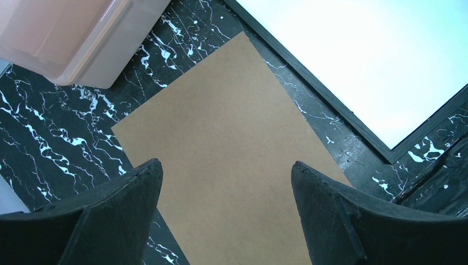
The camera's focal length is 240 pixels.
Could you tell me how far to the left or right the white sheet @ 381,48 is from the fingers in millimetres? Right: 243 mm
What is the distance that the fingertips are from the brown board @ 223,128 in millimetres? About 267 mm
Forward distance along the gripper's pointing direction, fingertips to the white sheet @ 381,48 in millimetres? About 264 mm
